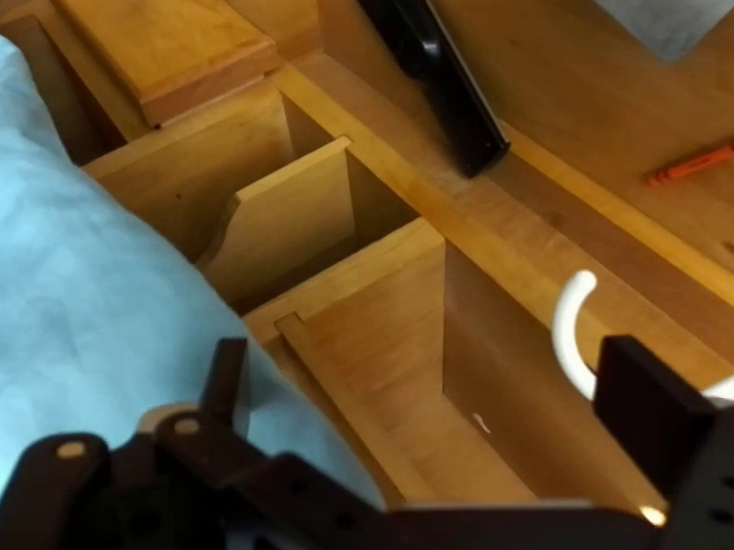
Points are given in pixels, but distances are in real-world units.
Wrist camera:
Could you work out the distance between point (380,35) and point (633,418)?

43.6 centimetres

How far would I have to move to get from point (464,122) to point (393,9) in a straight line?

10.2 centimetres

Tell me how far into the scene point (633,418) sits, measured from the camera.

14.8 centimetres

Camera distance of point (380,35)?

51.9 centimetres

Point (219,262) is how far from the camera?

33.7 centimetres

